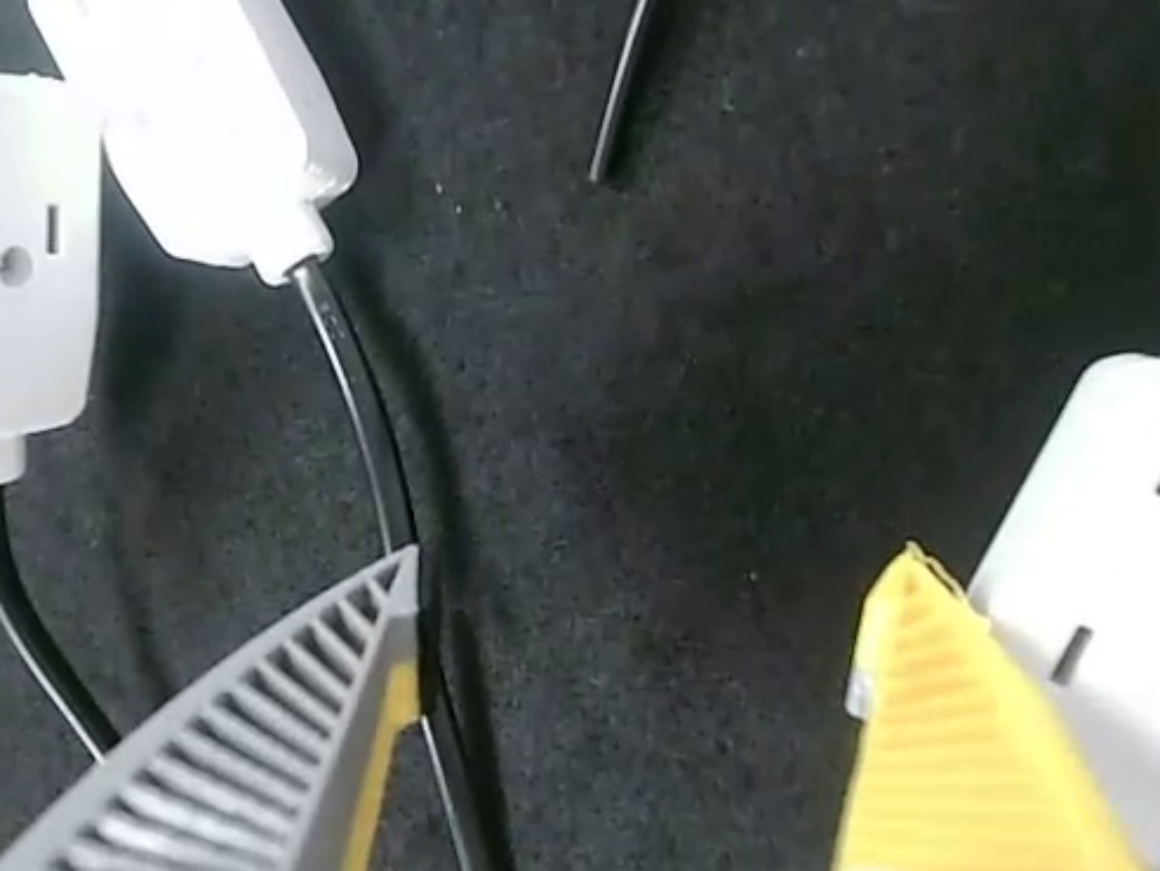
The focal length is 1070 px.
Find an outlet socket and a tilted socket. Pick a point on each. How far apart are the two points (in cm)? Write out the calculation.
Outlet socket: pixel (1144, 573), depth ≈ 10.5 cm
Tilted socket: pixel (191, 62), depth ≈ 14.7 cm
Gap across the image ≈ 12.3 cm
Depth gap = 14.7 - 10.5 = 4.2 cm
Straight-line distance = √(gap across the image² + depth gap²) = √(12.3² + 4.2²) = 13.0 cm
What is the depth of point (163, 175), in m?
0.151
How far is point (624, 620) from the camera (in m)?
0.148
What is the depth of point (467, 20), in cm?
14.7
